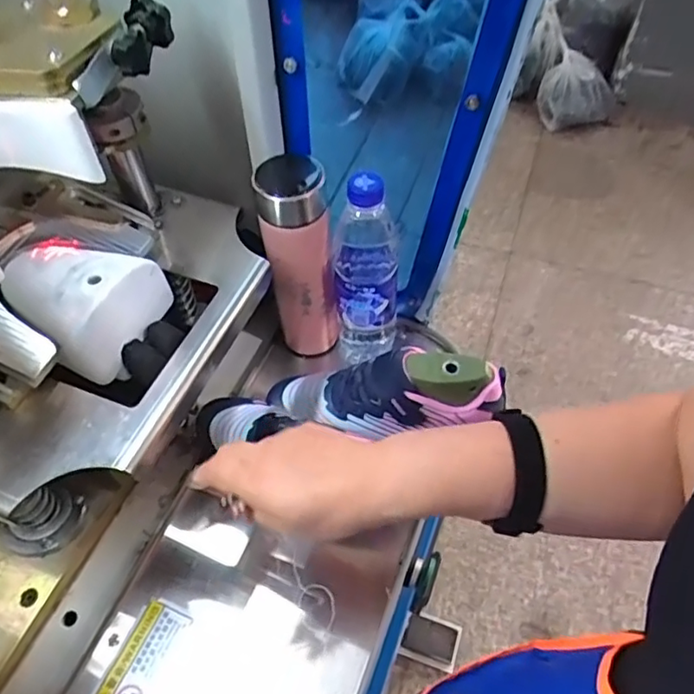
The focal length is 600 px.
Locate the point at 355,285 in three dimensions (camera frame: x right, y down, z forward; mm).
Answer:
(8, -61, 582)

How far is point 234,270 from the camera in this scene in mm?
516

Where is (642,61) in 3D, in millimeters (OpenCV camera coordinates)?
(1075, -1040, 2165)

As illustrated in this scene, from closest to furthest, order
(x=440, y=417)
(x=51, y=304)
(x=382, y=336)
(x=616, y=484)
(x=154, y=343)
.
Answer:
(x=616, y=484) → (x=51, y=304) → (x=154, y=343) → (x=440, y=417) → (x=382, y=336)

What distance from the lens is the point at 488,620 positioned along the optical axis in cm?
127.1

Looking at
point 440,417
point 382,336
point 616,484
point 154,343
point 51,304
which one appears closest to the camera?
point 616,484

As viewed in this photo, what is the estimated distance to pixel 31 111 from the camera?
0.39 m

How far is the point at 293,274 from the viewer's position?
575mm

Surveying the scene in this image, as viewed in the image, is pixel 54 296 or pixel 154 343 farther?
pixel 154 343

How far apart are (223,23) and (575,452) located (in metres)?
0.42

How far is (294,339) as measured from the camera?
26.47 inches

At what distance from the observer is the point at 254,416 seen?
1.849 ft

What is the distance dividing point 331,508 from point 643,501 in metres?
0.20

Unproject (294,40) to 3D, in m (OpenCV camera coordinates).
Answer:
(-0.043, -0.252, 0.489)

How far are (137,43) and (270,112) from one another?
15.3 cm

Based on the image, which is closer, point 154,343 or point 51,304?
point 51,304

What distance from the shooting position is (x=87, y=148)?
16.26 inches

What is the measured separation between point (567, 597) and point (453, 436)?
1093 mm

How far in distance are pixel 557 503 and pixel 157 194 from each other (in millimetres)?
442

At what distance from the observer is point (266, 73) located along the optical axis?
1.673 ft

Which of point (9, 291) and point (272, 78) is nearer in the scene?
point (9, 291)

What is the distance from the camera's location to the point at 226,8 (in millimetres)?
457

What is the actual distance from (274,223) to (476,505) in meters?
0.30
